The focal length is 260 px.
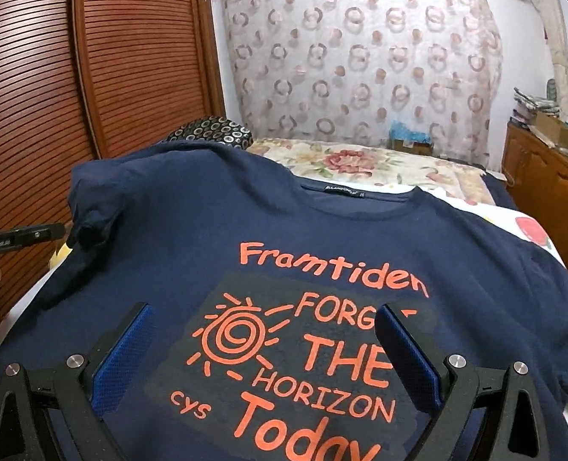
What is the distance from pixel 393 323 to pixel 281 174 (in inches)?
15.89

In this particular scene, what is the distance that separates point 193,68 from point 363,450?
1512 millimetres

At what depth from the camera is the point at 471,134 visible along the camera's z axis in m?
1.559

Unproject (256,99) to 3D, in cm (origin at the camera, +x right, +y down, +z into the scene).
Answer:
(-22.9, -116.3, 216.8)

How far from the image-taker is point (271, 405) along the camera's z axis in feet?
0.542

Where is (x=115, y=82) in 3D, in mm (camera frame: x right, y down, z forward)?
(-635, -574, 759)

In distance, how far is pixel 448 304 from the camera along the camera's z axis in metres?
0.219

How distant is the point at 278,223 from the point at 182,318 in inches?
7.05

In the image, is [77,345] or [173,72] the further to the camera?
[173,72]

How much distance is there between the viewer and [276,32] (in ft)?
5.714

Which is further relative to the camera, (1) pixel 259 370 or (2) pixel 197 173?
(2) pixel 197 173

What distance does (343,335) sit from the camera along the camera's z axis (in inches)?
8.22

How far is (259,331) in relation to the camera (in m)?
0.221

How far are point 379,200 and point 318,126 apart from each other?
190.6cm

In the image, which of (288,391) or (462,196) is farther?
(462,196)

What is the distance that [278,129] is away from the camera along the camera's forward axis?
7.423 feet

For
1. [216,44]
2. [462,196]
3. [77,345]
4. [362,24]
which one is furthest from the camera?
[216,44]

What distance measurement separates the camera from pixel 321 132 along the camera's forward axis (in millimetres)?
2115

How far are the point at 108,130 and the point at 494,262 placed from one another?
1.144 metres

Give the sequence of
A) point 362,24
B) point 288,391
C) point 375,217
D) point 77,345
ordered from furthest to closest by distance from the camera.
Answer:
point 362,24
point 375,217
point 77,345
point 288,391

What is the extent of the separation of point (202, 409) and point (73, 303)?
0.243 m

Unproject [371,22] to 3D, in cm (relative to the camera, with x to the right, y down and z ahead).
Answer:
(67.9, -152.8, 144.9)

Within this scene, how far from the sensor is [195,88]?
120.0 centimetres
